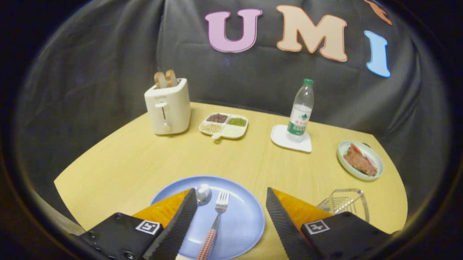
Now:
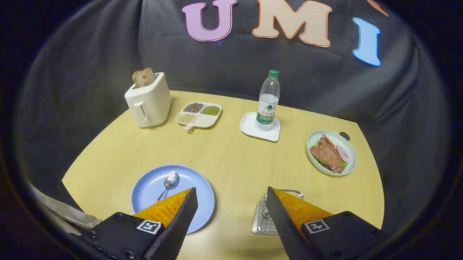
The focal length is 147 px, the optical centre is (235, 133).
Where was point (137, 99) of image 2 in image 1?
[159, 100]
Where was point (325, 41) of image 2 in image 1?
[343, 55]
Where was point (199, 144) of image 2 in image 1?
[230, 154]
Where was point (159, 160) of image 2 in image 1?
[184, 170]
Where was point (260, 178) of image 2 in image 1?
[302, 188]
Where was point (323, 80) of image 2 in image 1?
[342, 94]
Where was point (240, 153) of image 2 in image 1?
[277, 164]
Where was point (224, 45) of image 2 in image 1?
[246, 57]
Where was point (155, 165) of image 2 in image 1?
[180, 175]
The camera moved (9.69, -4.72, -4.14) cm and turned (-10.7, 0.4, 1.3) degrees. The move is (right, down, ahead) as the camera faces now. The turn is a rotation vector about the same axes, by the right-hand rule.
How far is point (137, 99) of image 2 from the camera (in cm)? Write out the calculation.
Match in image 1: (159, 100)
Lens distortion: too large to triangulate
Estimated depth ≈ 40.7 cm
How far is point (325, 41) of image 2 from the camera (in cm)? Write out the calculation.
Match in image 1: (343, 55)
Lens distortion: too large to triangulate
Estimated depth ≈ 38.2 cm
